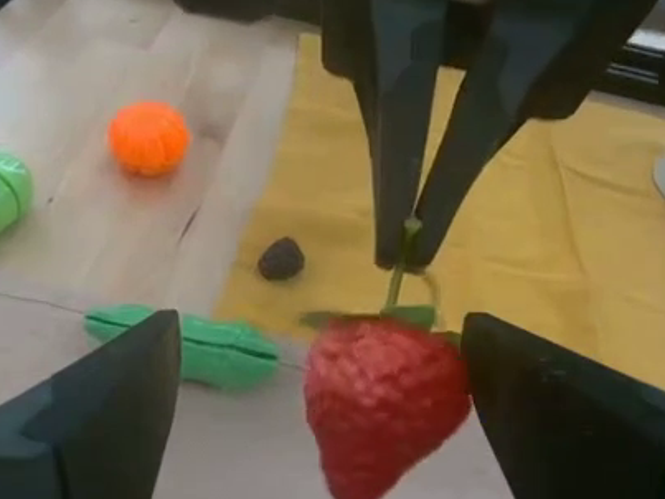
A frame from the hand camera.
The range from the camera to the spot at 157,331 is nine centimetres.
A straight line from the spot at 274,47 to the spot at 410,169 would be forty-one centimetres long.
Relative to the camera, the spot at 401,446 sits at a depth of nine centimetres.
The spot at 598,372 has a depth from the camera of eight centimetres.
The estimated distance from the spot at 598,372 to the spot at 61,365 is twenty-four centimetres.
The straight-line distance between the spot at 212,435 and the spot at 401,446 is eighteen centimetres.
The camera depth at the spot at 61,365 is twenty-five centimetres.
